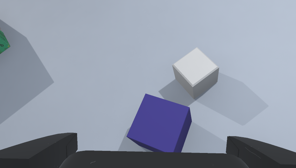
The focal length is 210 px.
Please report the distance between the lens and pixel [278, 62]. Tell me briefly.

Close to 253 millimetres.

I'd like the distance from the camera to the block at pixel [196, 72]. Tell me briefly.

That's 231 millimetres.

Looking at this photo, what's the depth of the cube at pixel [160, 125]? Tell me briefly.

The cube at pixel [160, 125] sits about 203 millimetres away.

